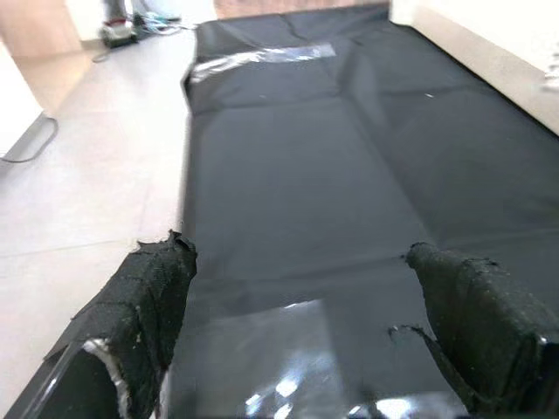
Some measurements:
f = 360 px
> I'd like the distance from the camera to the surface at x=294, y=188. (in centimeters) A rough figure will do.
25
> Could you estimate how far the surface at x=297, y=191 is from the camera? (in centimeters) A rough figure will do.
25
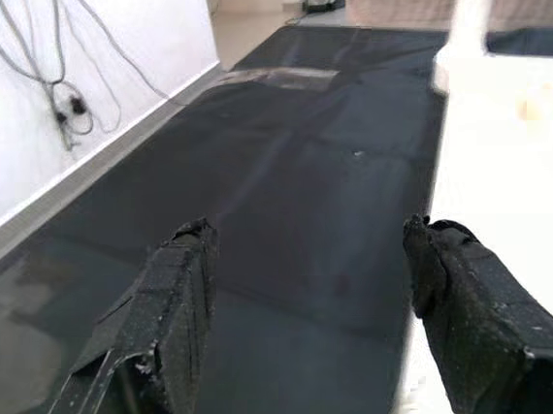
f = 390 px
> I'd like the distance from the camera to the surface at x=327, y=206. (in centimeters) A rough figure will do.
30
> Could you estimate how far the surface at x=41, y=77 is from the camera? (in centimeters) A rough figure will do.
135
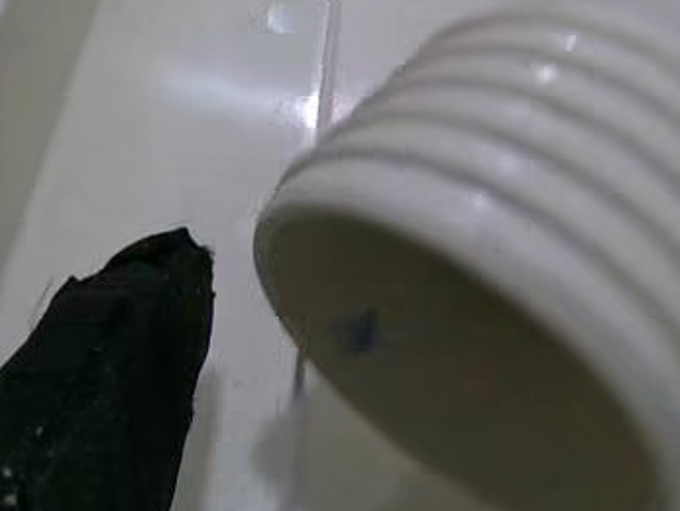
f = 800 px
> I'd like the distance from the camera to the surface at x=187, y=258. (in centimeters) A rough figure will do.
9
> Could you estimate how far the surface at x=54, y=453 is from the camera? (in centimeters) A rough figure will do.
7
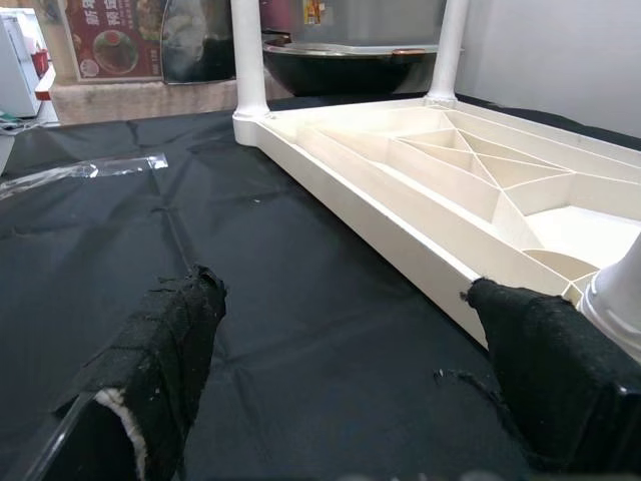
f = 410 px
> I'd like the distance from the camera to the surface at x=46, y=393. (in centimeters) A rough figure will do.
21
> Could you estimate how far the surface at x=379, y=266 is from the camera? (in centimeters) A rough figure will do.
31
